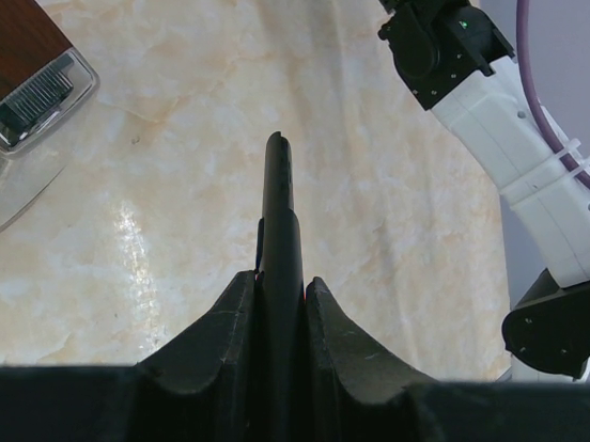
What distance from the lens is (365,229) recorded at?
1.686 ft

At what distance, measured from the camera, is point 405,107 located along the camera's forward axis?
1.839ft

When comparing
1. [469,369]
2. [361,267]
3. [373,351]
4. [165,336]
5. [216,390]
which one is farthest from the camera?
[469,369]

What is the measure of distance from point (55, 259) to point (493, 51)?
1.194 ft

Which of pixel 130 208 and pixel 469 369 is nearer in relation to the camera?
pixel 130 208

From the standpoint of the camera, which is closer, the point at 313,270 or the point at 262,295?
the point at 262,295

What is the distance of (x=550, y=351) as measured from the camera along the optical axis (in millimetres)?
378

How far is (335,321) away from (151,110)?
0.952ft

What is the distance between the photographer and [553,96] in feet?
2.308

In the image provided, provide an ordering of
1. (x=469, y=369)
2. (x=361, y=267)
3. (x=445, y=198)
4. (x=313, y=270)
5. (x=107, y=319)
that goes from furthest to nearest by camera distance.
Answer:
(x=469, y=369) > (x=445, y=198) > (x=361, y=267) > (x=313, y=270) > (x=107, y=319)

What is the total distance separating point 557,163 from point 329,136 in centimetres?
21.0

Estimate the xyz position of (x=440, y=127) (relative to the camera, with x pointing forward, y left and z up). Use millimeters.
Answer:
(611, -190, 122)

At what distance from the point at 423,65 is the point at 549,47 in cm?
44.8

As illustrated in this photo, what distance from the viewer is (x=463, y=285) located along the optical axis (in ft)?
2.151

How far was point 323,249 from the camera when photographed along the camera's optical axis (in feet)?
1.548

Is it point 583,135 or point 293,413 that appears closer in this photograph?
point 293,413

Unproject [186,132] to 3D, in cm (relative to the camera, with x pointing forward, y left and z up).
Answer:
(36.9, 8.8, 7.1)

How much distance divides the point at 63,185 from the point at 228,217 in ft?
0.442

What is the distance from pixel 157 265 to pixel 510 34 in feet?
2.153

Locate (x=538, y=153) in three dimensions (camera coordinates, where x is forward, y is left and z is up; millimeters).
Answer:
(348, -180, 50)

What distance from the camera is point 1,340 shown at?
0.284m

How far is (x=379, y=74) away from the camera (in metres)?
0.527

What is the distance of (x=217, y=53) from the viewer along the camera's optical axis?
38.7 cm
